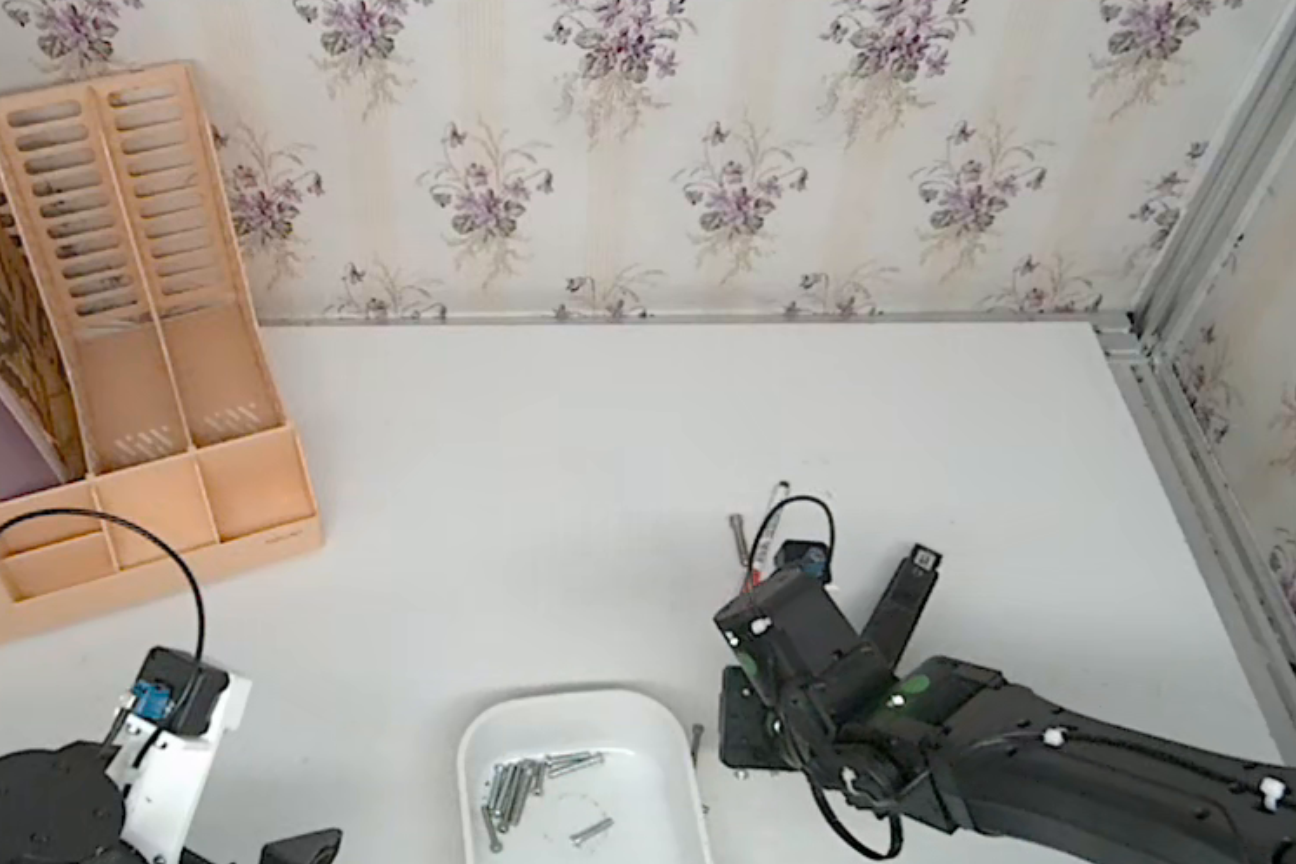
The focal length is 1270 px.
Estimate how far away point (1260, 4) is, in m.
1.020
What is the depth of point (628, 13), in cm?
104.4
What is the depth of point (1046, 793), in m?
0.569
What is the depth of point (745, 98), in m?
1.096
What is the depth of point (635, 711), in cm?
90.5
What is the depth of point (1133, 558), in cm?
106.2
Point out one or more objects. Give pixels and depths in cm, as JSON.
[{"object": "beige desk file organizer", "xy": [94, 230], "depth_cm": 111.2}, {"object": "black stapler", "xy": [896, 614], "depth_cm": 99.7}]
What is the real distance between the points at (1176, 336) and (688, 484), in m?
0.543
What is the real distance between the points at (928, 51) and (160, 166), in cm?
66.0
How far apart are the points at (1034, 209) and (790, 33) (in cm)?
31.4
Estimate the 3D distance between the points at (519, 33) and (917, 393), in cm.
50.3
